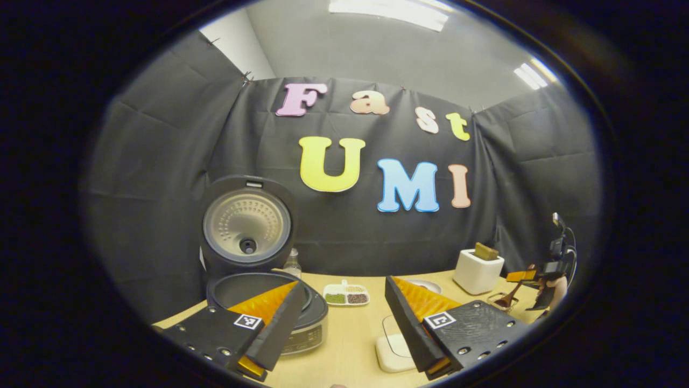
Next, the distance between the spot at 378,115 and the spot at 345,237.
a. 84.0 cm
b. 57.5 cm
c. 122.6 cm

a

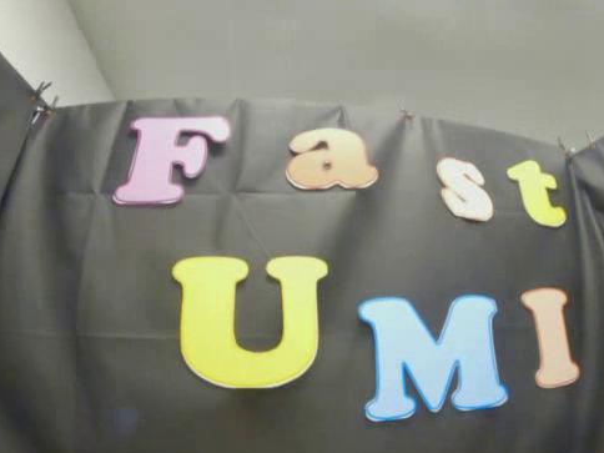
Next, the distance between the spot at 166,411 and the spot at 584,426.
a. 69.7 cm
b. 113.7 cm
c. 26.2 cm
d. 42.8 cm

b

